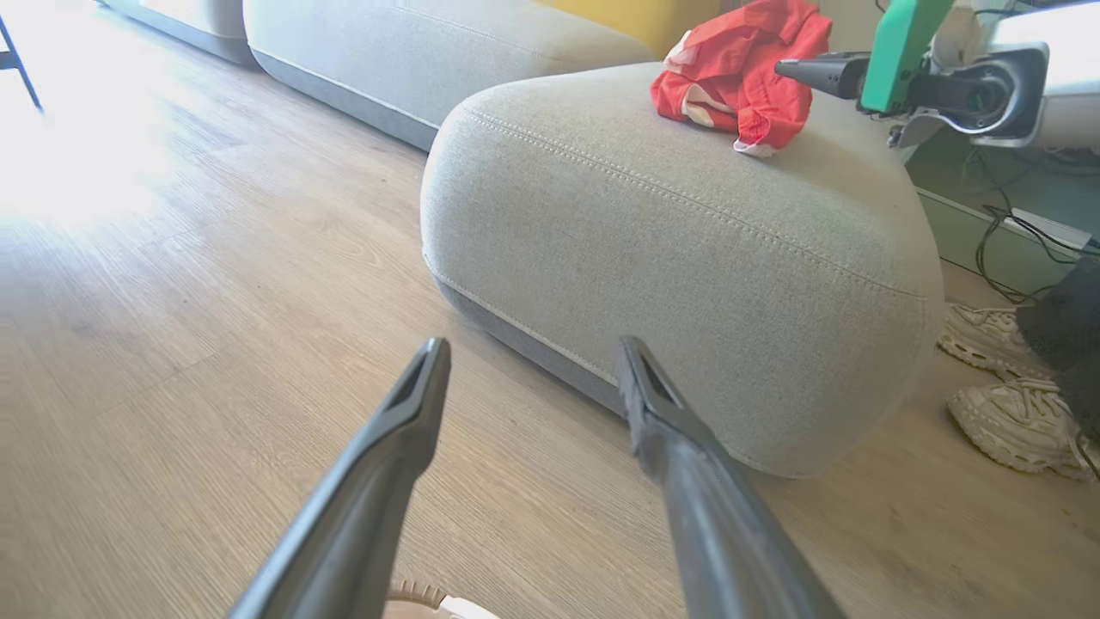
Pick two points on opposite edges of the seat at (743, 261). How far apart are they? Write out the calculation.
True size ≈ 52.4 cm
Edges: (439, 133), (935, 342)
Size in the image = √((935 - 439)² + (342 - 133)²) = 538 px
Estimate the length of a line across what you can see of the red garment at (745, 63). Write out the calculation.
True size ≈ 13.7 cm
Edges: (684, 35), (811, 94)
Size in the image = √((811 - 684)² + (94 - 35)²) = 140 px
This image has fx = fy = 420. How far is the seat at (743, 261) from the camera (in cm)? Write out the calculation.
Distance = focal length · true size / size in the image = 420 · 52.4 / 538 = 40.9 cm
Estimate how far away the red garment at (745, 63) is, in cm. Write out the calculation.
Distance = focal length · true size / size in the image = 420 · 13.7 / 140 = 41.1 cm
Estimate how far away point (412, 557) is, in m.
0.412
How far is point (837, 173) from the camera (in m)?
0.426
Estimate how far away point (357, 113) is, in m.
1.108
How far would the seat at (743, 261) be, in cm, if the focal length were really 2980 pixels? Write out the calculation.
Distance = focal length · true size / size in the image = 2980 · 52.4 / 538 = 290.2 cm
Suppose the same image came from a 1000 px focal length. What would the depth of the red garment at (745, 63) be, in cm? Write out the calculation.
Distance = focal length · true size / size in the image = 1000 · 13.7 / 140 = 97.9 cm
